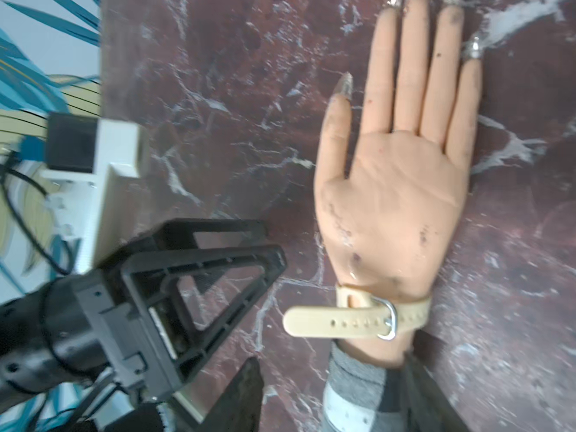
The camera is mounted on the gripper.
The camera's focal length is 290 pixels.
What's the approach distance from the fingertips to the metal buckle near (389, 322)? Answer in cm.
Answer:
approx. 4.9 cm
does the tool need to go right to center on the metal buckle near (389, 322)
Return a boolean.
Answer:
true
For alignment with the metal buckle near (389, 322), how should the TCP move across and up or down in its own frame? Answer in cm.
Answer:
3.0 cm right, then 3.1 cm down
